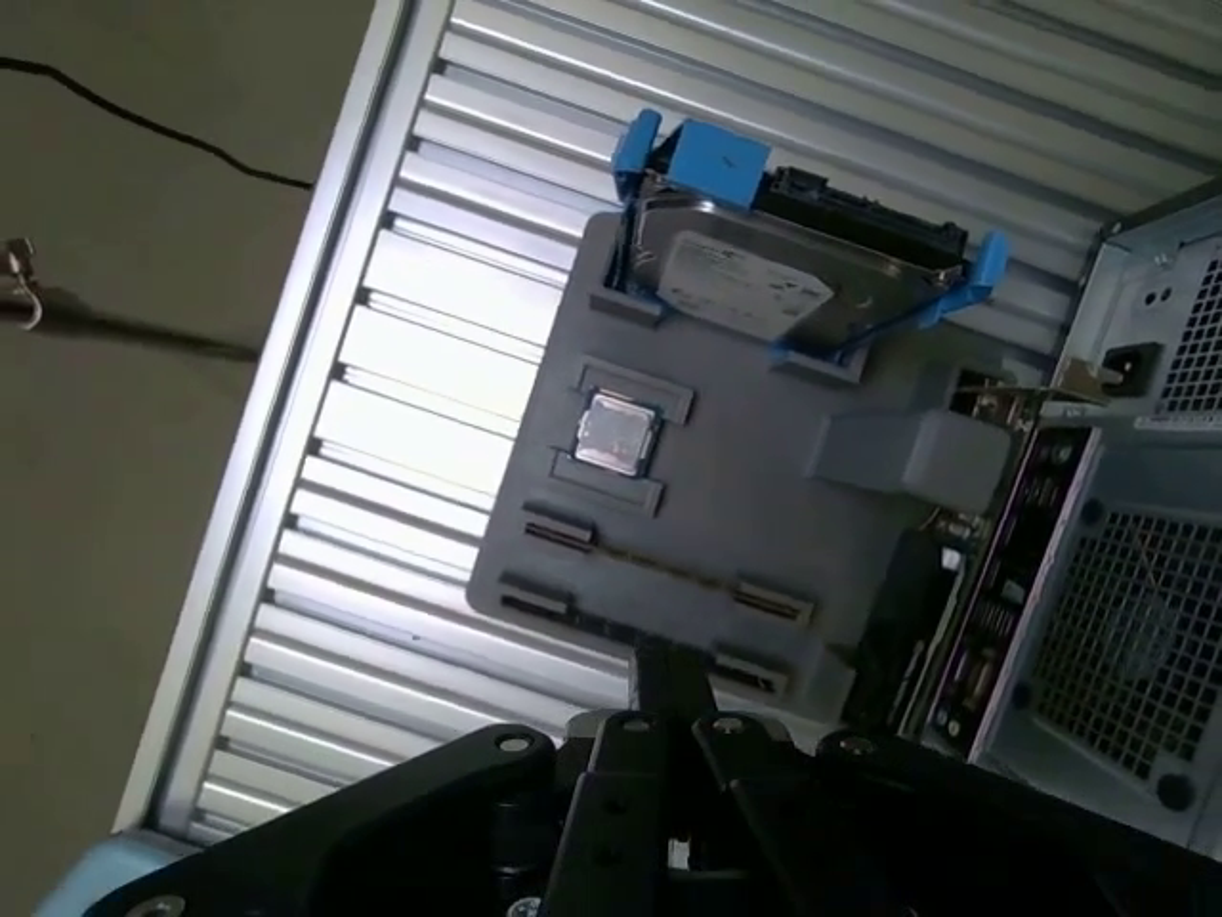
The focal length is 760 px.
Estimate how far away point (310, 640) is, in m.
0.38
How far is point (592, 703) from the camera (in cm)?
38.4
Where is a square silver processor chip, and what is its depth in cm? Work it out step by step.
Pixel: (617, 430)
Edges: (582, 422), (652, 446)
Size in pixels = sqrt((652 - 582)^2 + (446 - 422)^2) = 74 px
True size ≈ 3.5 cm
Depth = focal length * true size / size in pixels = 760 * 3.5 / 74 = 35.9 cm
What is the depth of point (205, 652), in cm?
38.3
